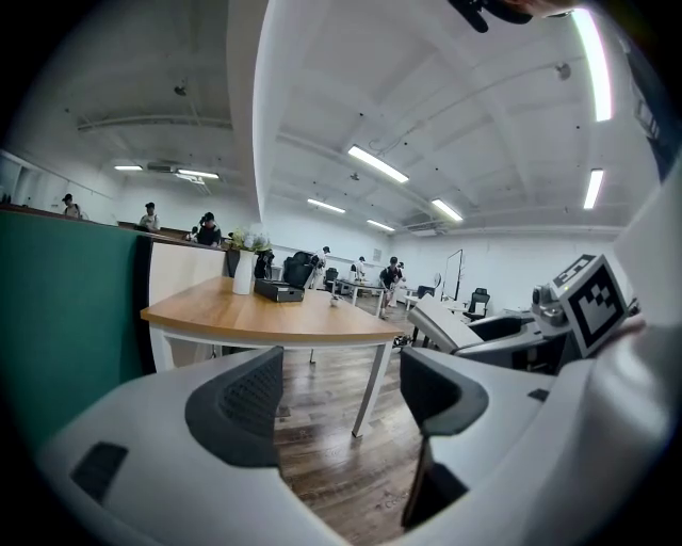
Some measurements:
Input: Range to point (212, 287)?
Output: Approximately 0.75 m
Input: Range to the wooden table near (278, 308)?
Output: Approximately 0.71 m
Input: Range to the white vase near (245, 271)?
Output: Approximately 0.79 m
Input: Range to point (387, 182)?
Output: Approximately 3.79 m
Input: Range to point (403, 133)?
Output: Approximately 2.31 m
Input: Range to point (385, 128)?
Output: Approximately 2.29 m
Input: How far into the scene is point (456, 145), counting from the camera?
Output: Approximately 2.23 m
